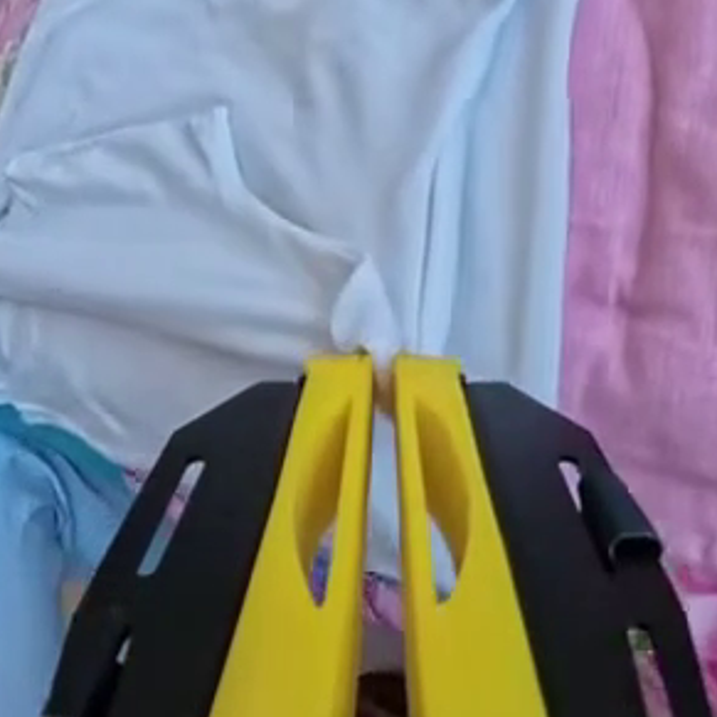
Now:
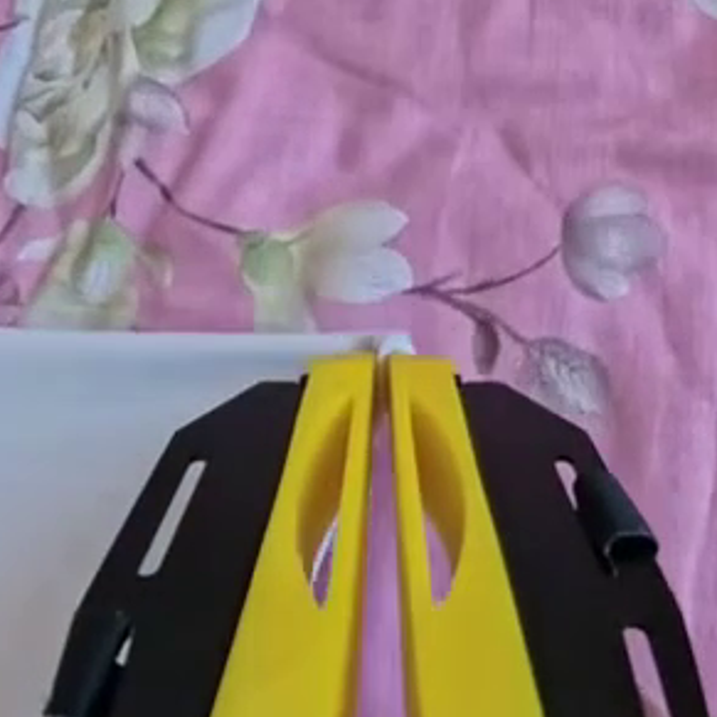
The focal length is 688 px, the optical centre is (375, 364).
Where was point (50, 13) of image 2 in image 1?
out of view
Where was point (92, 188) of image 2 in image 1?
out of view
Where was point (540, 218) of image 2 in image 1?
out of view
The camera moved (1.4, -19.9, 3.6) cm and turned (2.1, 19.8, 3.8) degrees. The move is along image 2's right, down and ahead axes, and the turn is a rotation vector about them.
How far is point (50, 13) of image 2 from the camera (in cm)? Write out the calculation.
Same point in image 1: out of view, so can't triangulate
Estimated depth ≈ 26.2 cm
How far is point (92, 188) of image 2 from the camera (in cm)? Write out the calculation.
Same point in image 1: out of view, so can't triangulate
Estimated depth ≈ 22.0 cm
